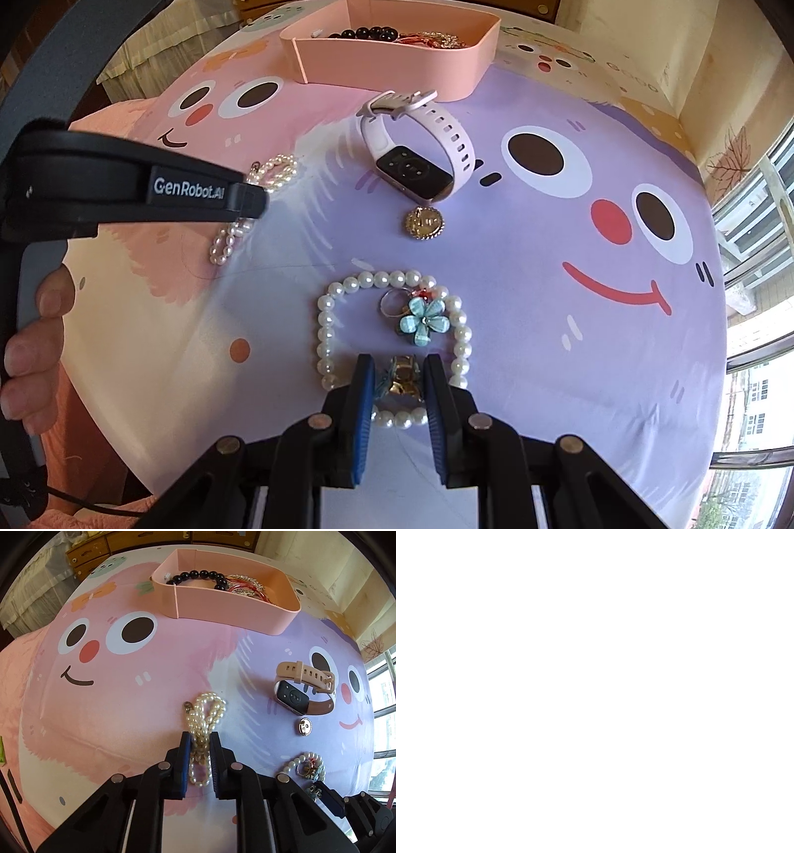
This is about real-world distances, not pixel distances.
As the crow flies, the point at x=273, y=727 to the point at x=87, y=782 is 205 mm.
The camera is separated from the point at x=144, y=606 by 172 mm.
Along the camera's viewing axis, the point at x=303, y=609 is 187 mm out.
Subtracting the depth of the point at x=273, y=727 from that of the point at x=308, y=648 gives 28 mm.
